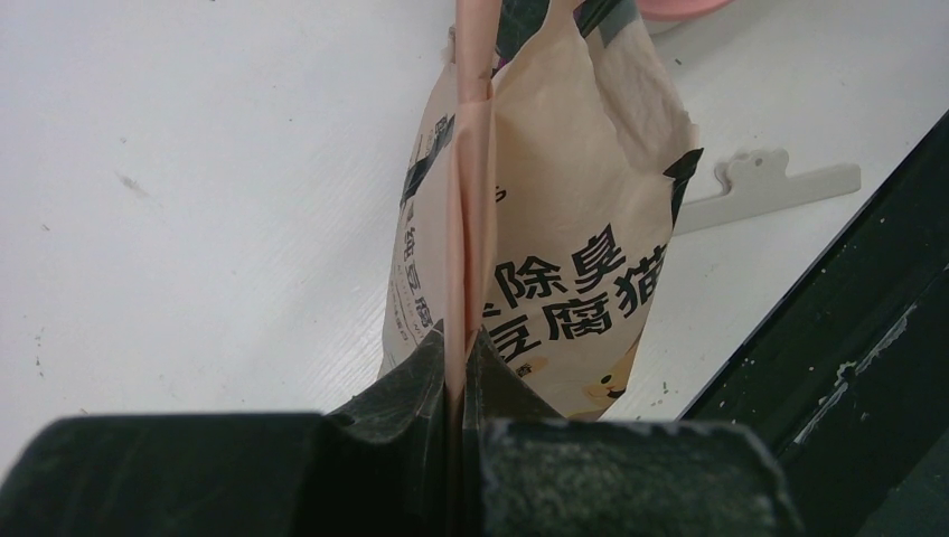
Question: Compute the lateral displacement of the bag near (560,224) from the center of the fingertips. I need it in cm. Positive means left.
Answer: -3.0

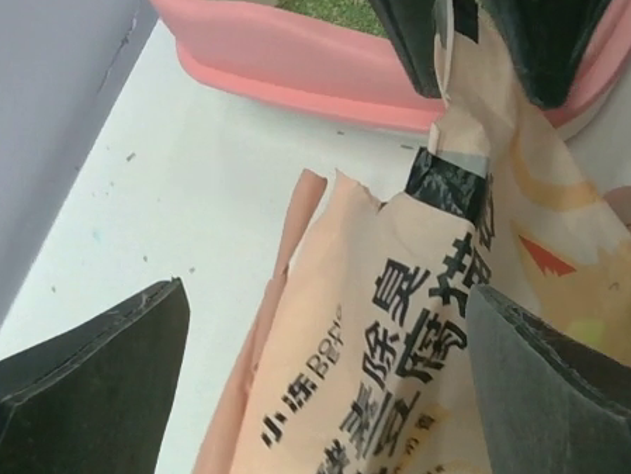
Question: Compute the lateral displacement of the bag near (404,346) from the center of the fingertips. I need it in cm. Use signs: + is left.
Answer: -2.5

